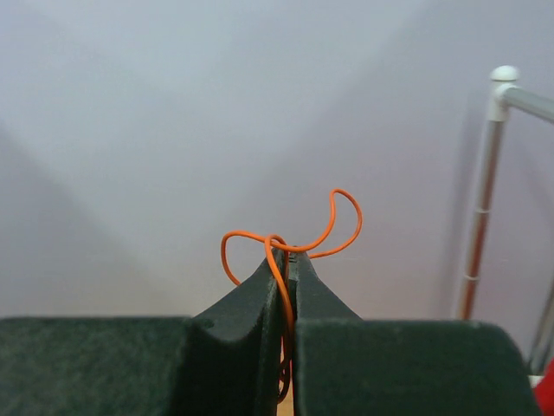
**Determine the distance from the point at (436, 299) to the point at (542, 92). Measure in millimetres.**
About 389 millimetres apart.

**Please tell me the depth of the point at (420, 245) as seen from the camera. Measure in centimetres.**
About 63.0 centimetres from the camera.

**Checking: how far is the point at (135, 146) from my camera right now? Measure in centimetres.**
Its depth is about 62.4 centimetres.

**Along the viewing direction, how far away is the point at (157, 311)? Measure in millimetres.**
Depth: 792 millimetres.

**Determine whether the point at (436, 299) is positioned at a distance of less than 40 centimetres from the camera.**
Nope.

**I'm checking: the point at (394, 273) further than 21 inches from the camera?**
Yep.

